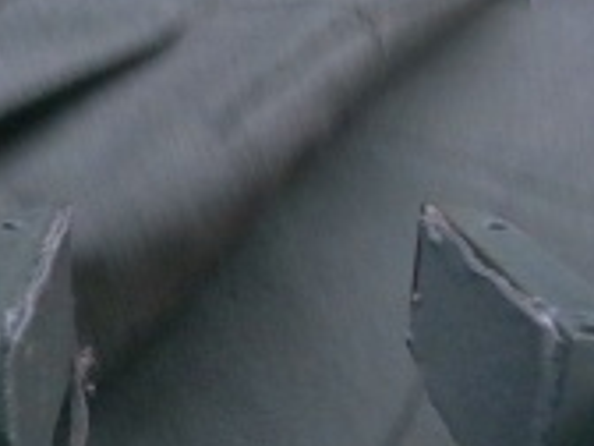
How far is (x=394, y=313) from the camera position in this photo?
0.198 m

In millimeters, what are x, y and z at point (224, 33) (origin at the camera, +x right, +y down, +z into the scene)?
(-23, -59, 237)

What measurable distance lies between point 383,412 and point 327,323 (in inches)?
1.03

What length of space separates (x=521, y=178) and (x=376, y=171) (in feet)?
0.133

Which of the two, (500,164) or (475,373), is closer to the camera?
(475,373)

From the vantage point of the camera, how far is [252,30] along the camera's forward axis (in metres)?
0.238

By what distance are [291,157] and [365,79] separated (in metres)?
0.038

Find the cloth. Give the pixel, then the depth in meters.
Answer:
[231,263], 0.202 meters

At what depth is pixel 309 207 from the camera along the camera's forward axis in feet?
0.707

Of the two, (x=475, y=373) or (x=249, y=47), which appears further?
(x=249, y=47)

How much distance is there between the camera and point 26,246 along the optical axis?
8.8 cm

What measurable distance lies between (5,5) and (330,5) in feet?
0.342

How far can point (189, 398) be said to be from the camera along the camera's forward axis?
0.586ft

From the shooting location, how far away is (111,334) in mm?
183

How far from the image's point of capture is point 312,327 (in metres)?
0.193

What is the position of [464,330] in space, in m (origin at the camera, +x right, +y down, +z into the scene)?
(0.019, 0.013, 0.094)

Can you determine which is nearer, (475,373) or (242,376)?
(475,373)

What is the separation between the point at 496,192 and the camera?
22.5 centimetres
